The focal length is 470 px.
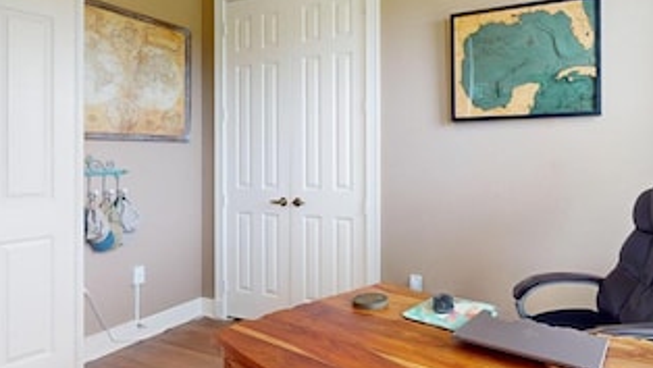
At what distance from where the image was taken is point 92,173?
2837 millimetres

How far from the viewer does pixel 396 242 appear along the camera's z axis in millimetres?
2801

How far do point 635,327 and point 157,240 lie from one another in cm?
284

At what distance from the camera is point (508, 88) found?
2348 mm

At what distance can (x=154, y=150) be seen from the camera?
3248 mm

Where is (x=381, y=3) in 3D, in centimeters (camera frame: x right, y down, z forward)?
(35, -110, 275)

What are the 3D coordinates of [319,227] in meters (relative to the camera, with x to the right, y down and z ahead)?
(-0.01, 0.27, 3.09)

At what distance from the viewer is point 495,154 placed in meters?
2.44

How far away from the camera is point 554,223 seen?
2290 mm

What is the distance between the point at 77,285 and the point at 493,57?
95.1 inches

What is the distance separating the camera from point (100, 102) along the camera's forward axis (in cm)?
290

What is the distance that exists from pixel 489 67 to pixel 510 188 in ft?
2.17

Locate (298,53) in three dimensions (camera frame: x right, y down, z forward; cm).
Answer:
(-15, -87, 309)

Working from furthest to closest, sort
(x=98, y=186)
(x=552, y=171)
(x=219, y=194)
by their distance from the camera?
(x=219, y=194) > (x=98, y=186) > (x=552, y=171)

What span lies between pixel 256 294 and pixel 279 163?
931 mm

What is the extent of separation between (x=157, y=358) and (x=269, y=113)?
5.34ft

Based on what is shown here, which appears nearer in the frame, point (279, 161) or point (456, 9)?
point (456, 9)

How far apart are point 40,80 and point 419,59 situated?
6.24ft

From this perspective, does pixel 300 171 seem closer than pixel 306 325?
No

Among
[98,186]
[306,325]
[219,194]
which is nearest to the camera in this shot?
[306,325]

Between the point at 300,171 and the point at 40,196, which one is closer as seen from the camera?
the point at 40,196

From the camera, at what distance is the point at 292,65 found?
123 inches

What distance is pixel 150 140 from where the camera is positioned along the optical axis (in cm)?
320
